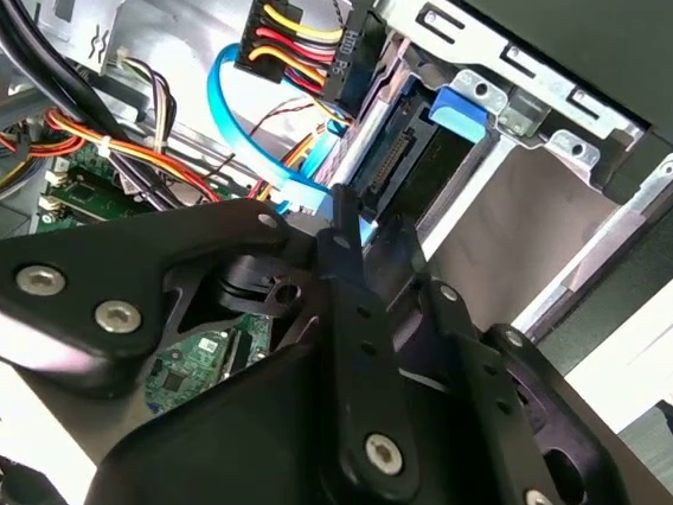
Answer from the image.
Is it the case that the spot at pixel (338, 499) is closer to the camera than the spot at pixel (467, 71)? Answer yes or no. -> yes
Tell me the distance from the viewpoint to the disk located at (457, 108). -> 13.4 cm
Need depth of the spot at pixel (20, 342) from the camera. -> 6.3 cm
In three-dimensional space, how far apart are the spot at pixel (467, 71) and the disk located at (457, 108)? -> 1.0 cm
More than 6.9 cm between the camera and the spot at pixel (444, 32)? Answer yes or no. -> yes
